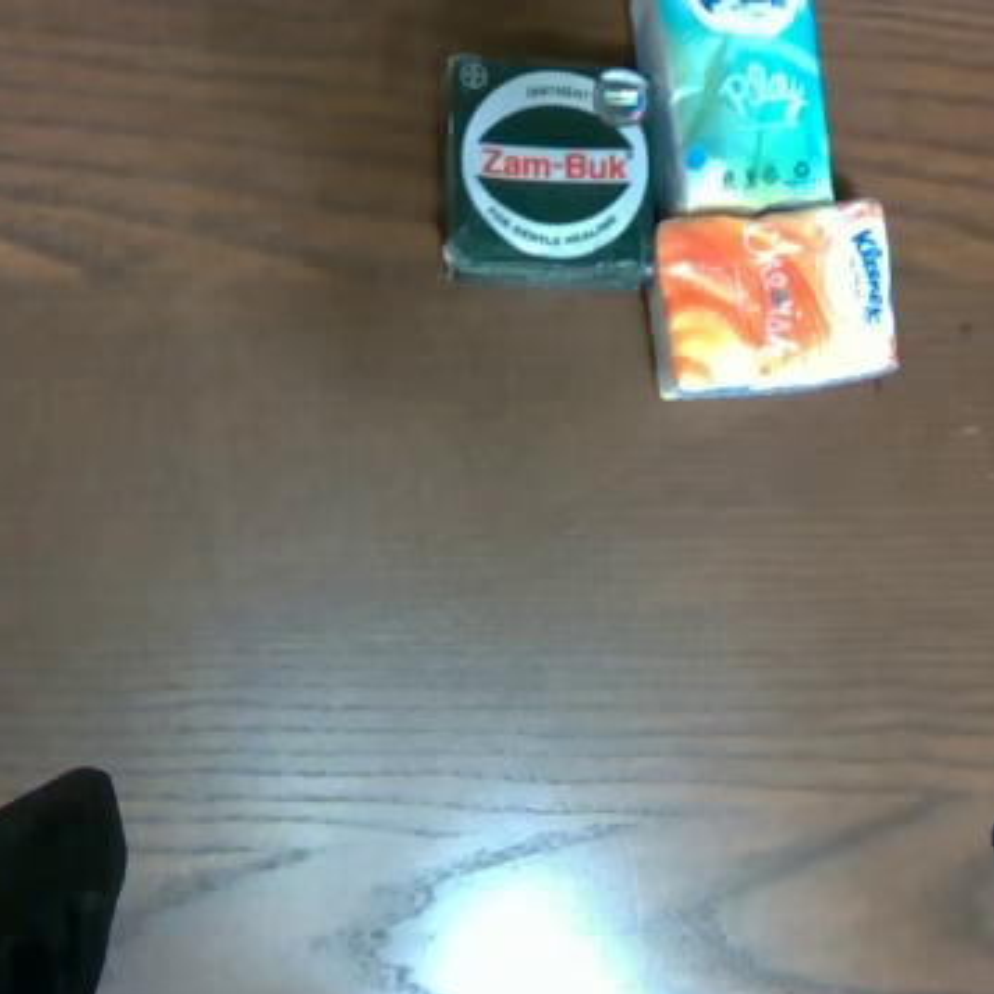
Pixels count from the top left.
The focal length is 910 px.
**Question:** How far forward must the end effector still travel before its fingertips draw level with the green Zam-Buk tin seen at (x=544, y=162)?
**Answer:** 21.6 centimetres from the fingertips.

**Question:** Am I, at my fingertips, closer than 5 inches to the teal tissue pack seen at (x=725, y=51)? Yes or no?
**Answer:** no

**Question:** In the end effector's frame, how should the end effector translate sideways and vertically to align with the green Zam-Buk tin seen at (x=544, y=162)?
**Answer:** It's 0.3 centimetres to the left and 4.5 centimetres up.

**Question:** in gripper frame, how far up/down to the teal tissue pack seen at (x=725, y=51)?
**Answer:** The TCP, moving up or down in the gripper frame to center on the teal tissue pack seen at (x=725, y=51), needs to go 7.5 centimetres up.

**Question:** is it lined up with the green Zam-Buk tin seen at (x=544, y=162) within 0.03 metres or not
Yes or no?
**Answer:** no

